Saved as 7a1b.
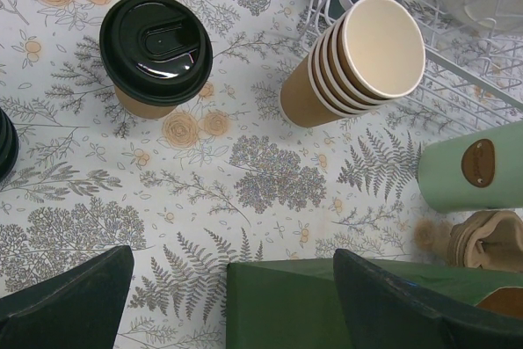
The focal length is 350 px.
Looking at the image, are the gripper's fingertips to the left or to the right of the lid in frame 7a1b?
right

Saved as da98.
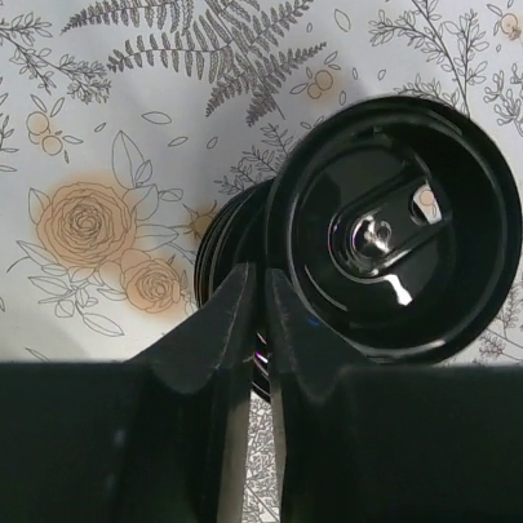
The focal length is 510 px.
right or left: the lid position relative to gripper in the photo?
right

